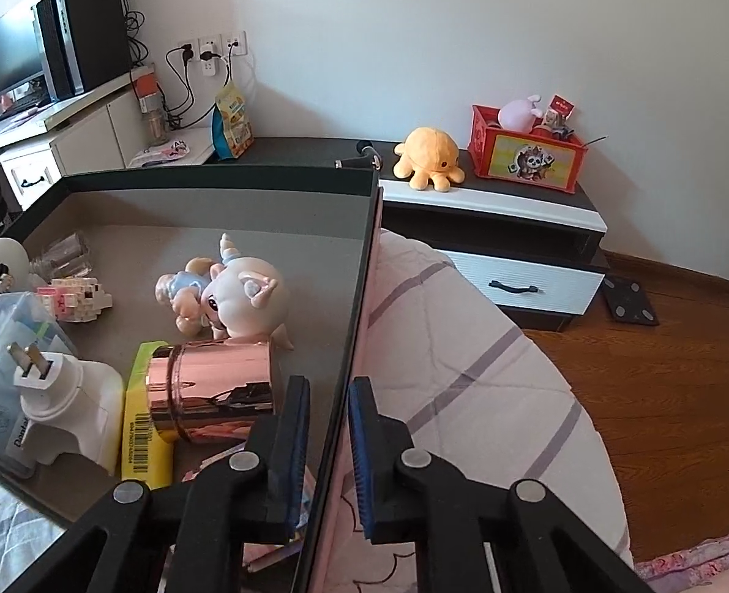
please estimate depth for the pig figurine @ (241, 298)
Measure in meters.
0.157 m, roughly.
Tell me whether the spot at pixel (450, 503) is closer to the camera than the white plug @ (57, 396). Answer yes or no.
yes
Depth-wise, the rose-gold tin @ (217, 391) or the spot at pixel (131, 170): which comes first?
Going with the rose-gold tin @ (217, 391).
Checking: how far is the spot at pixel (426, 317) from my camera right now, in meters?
Looks like 0.220 m.
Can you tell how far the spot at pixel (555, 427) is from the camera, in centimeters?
Estimated at 16.9 cm.
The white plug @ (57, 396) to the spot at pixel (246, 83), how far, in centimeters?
Roughly 124.5 cm in a straight line.
